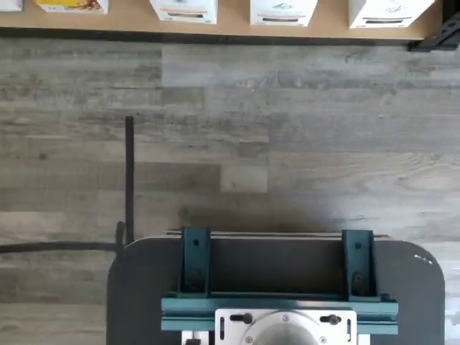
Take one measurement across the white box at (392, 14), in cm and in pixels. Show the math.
True size ≈ 13.3 cm
Endpoints: (349, 14), (421, 14)
Apparent size = 421 − 349 = 72 px
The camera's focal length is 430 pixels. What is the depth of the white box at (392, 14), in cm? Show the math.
Depth = focal length × true size / apparent size = 430 × 13.3 / 72 = 79.4 cm
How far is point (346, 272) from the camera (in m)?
0.61
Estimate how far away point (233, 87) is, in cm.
98.0
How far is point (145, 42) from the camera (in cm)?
98.6
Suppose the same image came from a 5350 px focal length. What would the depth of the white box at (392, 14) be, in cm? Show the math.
Depth = focal length × true size / apparent size = 5350 × 13.3 / 72 = 988.3 cm
